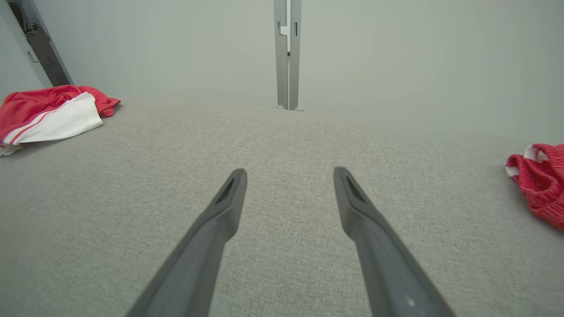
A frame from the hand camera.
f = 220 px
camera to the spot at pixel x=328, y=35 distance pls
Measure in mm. About 633 millimeters.
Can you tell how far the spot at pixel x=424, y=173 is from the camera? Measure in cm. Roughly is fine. About 27 centimeters.
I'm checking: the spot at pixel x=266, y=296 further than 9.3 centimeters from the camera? Yep.
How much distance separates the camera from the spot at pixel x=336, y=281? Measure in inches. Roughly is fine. About 7 inches.
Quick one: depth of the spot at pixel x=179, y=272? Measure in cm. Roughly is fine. About 6 centimeters.
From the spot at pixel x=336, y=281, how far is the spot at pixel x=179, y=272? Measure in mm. About 144 millimeters.
